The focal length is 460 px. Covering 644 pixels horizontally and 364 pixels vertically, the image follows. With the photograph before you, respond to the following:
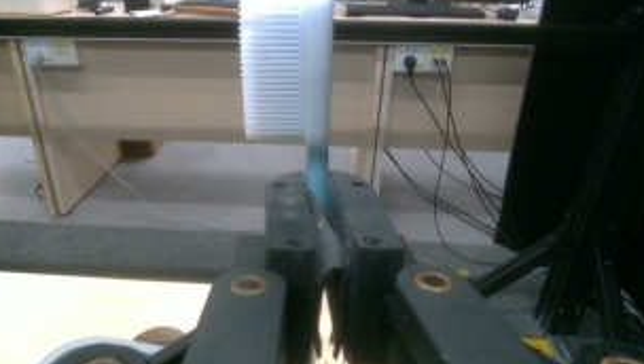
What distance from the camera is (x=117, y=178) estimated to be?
76.77 inches

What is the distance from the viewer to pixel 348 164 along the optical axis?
2.23 m

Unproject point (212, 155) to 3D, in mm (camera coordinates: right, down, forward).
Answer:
(-538, -129, 2219)

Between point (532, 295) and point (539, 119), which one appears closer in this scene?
point (539, 119)

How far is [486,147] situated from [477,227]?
1.097 feet

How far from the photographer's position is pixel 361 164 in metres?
1.70

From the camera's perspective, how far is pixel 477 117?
1.52m

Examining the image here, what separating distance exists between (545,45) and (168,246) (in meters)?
1.24

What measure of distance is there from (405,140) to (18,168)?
1.74 meters

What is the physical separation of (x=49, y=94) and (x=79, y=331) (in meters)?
1.37

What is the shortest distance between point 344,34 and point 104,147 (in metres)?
1.36

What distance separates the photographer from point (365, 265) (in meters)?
0.08

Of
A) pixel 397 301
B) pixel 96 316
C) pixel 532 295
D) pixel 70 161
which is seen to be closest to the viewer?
pixel 397 301

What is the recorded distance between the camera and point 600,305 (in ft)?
3.69

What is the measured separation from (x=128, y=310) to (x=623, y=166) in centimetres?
105.9

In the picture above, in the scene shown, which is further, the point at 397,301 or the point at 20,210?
the point at 20,210

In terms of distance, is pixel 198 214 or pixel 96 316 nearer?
pixel 96 316

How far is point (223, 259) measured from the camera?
1.50 m

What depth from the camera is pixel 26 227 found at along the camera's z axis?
1581 millimetres

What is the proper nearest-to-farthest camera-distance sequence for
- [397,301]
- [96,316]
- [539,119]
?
[397,301]
[96,316]
[539,119]

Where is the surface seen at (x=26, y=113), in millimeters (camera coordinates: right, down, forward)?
(-1006, -235, 1463)

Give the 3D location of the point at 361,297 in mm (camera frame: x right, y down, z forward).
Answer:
(6, 19, 78)

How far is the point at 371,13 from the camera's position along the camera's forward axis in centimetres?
151.2
